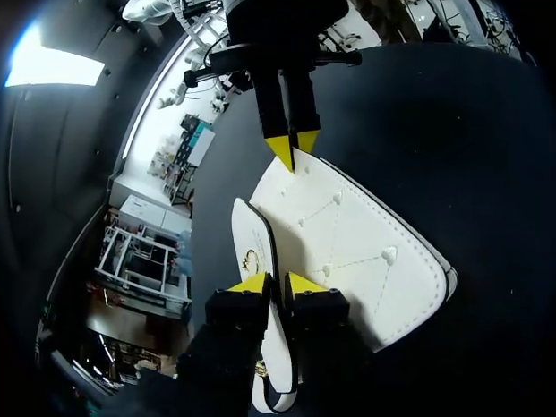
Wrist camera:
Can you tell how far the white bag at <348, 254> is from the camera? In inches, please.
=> 3.8 inches.
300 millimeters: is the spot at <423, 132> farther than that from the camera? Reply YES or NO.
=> NO.
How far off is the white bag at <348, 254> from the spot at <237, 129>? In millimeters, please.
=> 750 millimeters.
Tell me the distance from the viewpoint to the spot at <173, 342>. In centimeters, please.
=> 296.3 centimeters.
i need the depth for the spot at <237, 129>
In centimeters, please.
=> 72.6 centimeters.
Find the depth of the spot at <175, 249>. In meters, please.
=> 3.770 meters.
